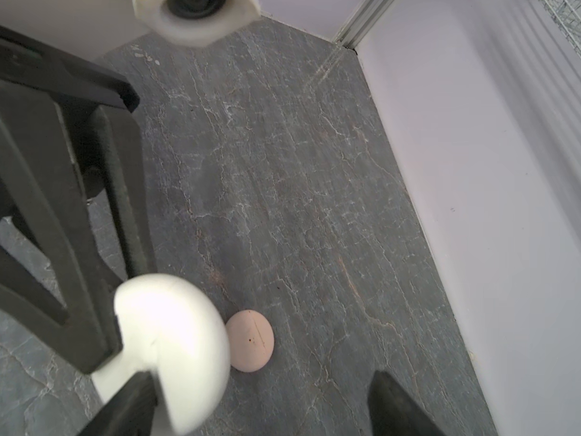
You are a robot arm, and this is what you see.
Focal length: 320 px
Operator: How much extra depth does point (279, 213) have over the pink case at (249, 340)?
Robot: about 10.4 cm
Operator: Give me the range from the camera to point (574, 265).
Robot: about 42.1 cm
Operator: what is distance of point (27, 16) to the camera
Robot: about 8.4 cm
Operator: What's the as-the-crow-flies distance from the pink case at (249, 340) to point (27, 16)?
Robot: about 25.7 cm
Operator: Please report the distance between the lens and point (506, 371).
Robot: about 46.6 cm
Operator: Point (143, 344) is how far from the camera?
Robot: about 9.2 cm
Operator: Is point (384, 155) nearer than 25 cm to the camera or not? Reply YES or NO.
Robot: NO
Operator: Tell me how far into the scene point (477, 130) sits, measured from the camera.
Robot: about 51.1 cm
